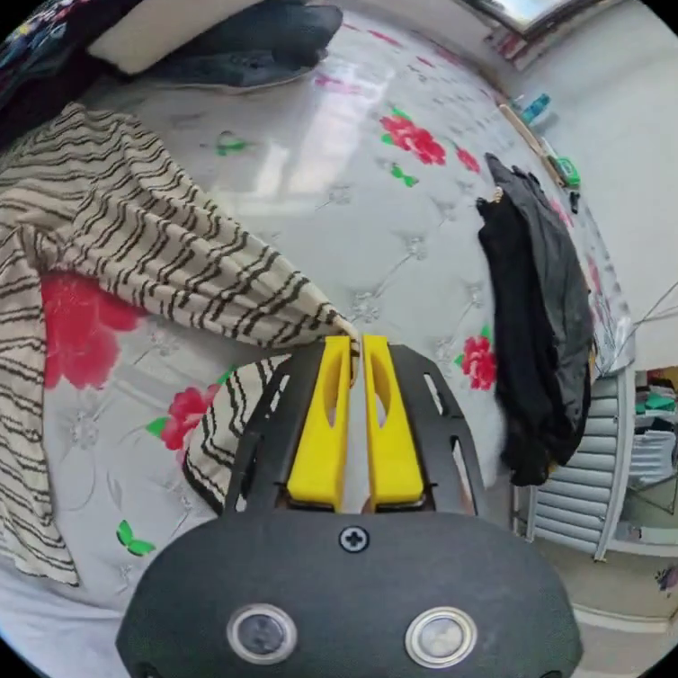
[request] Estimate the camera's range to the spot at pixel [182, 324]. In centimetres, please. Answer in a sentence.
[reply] The z-distance from the camera to the spot at pixel [182, 324] is 29 cm.
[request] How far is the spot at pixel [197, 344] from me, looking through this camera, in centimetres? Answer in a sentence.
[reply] From the viewpoint of this photo, the spot at pixel [197, 344] is 30 cm away.
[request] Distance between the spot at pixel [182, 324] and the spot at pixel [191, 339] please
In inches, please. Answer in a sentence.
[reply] A string stretched from the spot at pixel [182, 324] to the spot at pixel [191, 339] would measure 1 in.
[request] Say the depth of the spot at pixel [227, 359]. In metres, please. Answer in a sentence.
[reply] Looking through the camera, the spot at pixel [227, 359] is about 0.31 m away.
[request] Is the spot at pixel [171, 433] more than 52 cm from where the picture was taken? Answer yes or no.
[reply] No.
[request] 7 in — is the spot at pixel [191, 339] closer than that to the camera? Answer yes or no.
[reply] No.
